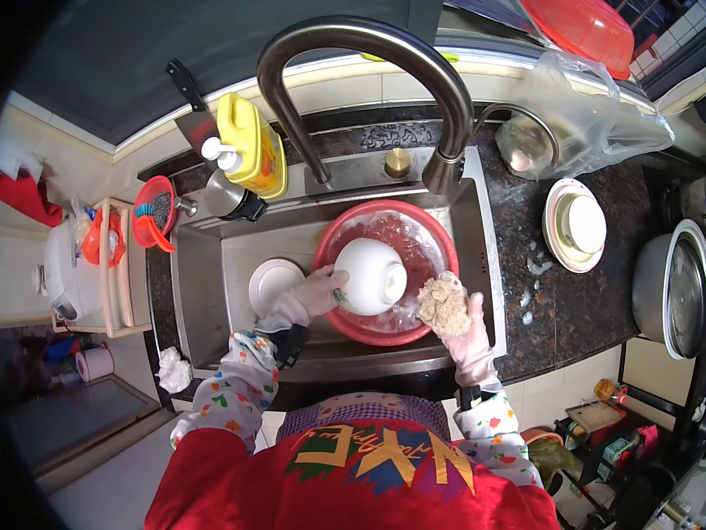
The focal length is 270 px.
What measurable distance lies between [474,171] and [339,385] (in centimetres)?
51.6

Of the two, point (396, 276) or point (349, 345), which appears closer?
point (396, 276)

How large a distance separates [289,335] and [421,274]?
336 mm

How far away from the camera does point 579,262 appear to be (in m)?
0.397

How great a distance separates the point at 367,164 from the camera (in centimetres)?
51.3

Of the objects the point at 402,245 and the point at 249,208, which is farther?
the point at 402,245

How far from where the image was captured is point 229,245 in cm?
76.1

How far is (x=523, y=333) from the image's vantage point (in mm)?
464

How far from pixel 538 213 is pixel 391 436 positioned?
0.513m

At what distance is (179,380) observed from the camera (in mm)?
525

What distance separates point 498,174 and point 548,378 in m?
1.239

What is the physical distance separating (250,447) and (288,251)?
0.541 metres

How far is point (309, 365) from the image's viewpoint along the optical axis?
54.8 cm

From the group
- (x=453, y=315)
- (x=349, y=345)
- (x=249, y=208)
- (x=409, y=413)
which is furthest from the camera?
(x=349, y=345)

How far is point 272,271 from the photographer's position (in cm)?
73.1

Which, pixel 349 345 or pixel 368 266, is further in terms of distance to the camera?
pixel 349 345

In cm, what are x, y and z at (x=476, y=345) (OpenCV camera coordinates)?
(20.2, 13.5, 40.2)

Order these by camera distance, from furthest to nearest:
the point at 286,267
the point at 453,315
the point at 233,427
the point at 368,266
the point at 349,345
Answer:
the point at 349,345
the point at 286,267
the point at 368,266
the point at 453,315
the point at 233,427

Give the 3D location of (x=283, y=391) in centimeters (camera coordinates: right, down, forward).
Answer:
(-15.5, 26.5, 51.7)

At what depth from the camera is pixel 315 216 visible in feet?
2.355

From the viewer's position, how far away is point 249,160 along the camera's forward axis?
0.360m

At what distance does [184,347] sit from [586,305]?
0.973 metres

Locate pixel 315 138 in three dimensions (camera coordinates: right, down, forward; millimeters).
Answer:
(-87, -270, 536)
